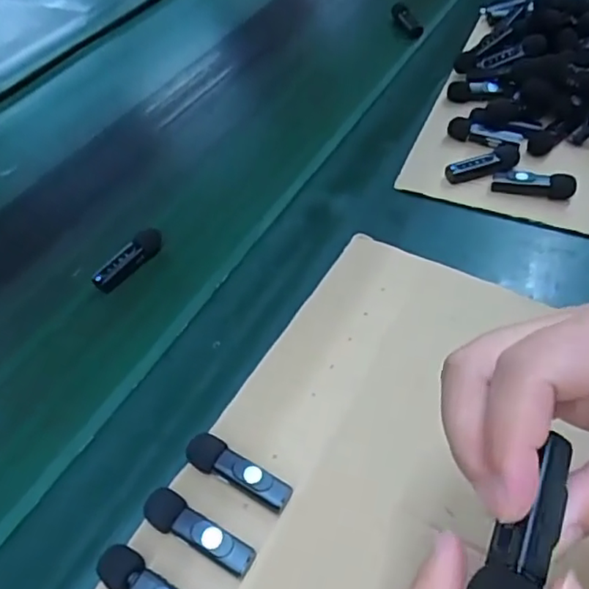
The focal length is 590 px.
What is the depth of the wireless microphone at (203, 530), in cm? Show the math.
Opposite edges: (148, 497), (247, 570)
Physical span across the line of sight ≈ 6.5 cm
Apparent span = sqrt((247 - 148)^2 + (570 - 497)^2) = 123 px
Distance from the camera = focal length * physical span / apparent span = 590 * 6.5 / 123 = 31.2 cm
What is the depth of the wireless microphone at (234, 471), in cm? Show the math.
Opposite edges: (189, 442), (287, 501)
Physical span across the line of sight ≈ 6.5 cm
Apparent span = sqrt((287 - 189)^2 + (501 - 442)^2) = 114 px
Distance from the camera = focal length * physical span / apparent span = 590 * 6.5 / 114 = 33.6 cm
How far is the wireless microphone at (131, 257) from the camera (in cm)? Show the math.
Opposite edges: (95, 287), (160, 231)
Physical span across the line of sight ≈ 6.8 cm
Apparent span = sqrt((160 - 95)^2 + (287 - 231)^2) = 86 px
Distance from the camera = focal length * physical span / apparent span = 590 * 6.8 / 86 = 46.7 cm
